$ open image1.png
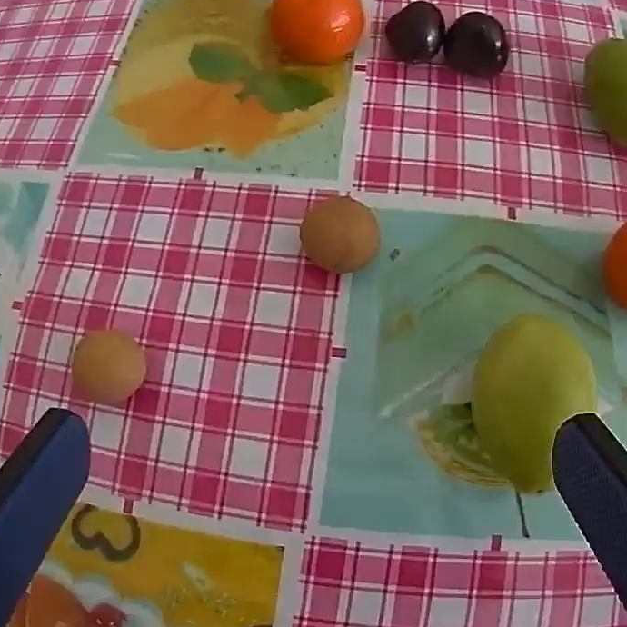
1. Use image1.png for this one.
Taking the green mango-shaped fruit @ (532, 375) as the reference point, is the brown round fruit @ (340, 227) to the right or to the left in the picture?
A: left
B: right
A
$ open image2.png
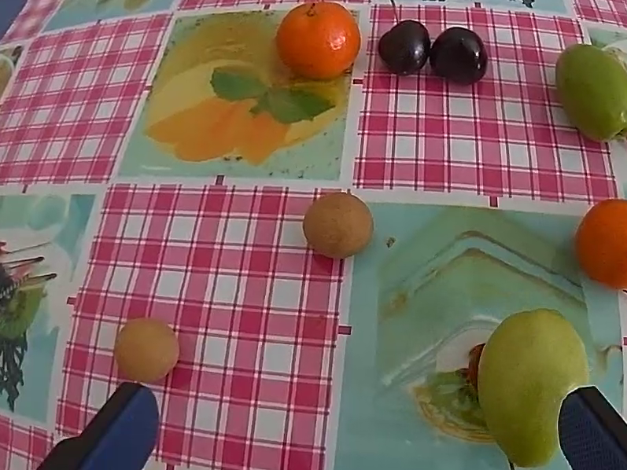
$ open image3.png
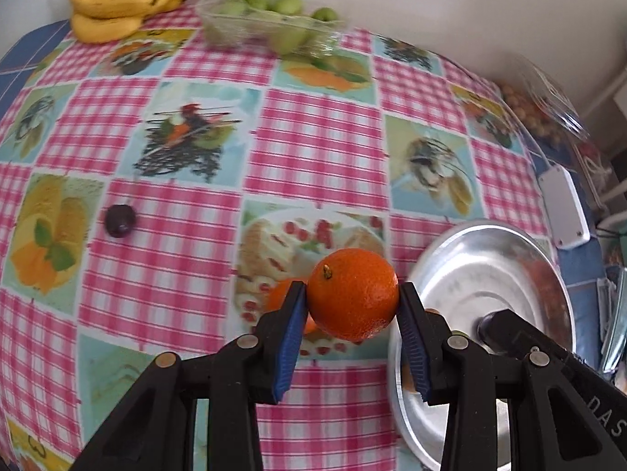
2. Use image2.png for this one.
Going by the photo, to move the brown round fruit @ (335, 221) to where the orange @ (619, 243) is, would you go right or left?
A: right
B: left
A
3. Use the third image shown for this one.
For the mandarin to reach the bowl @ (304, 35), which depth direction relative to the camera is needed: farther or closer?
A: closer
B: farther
B
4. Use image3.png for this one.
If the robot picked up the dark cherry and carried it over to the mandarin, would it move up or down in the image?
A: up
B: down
B
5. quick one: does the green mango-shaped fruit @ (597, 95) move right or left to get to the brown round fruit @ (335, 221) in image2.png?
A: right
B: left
B
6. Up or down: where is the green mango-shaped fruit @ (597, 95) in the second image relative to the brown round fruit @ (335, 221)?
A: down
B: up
B
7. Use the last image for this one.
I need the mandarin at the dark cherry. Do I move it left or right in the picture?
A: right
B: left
B
